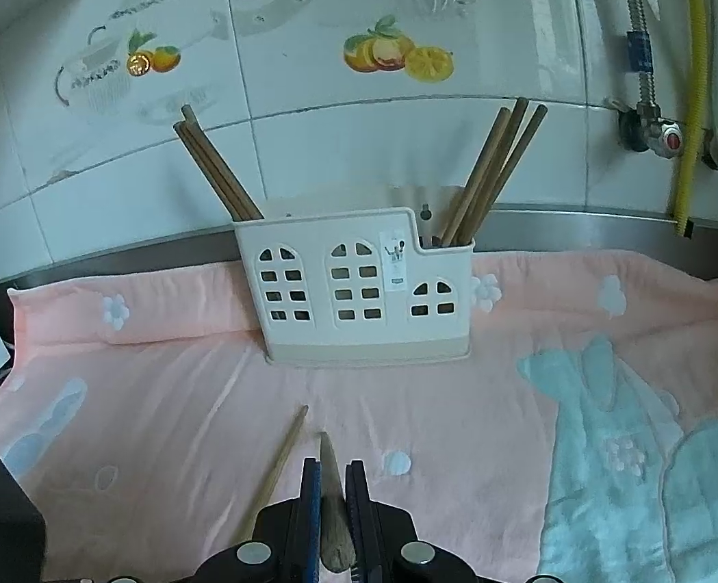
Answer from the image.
The distance from the camera to the point at (24, 79) is 352 mm.
Of the point at (41, 292) and the point at (165, 63), the lower depth value goes to the point at (165, 63).
The range from the camera to the point at (389, 267) is 331 mm.
The camera sees the point at (622, 538) at a depth of 185 mm.
